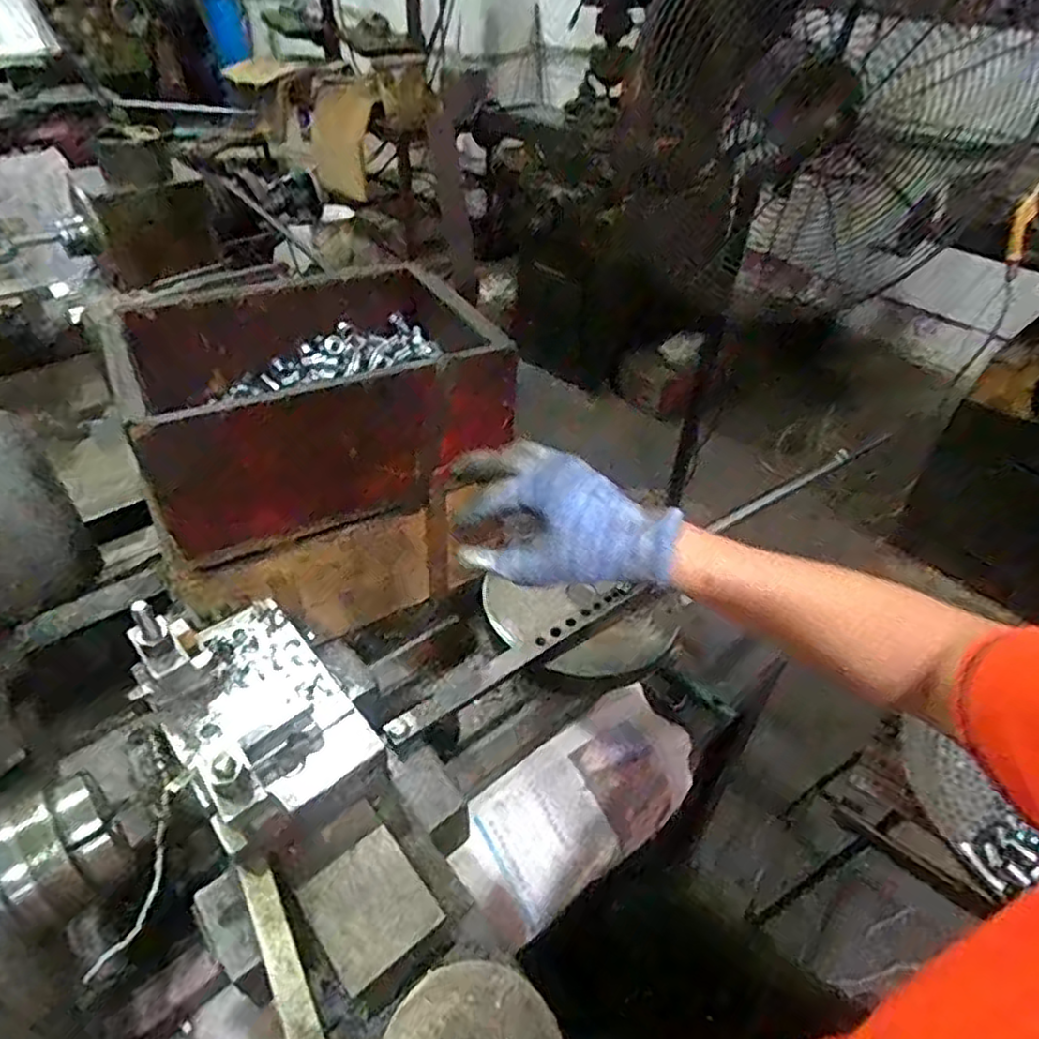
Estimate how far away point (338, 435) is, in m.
0.652
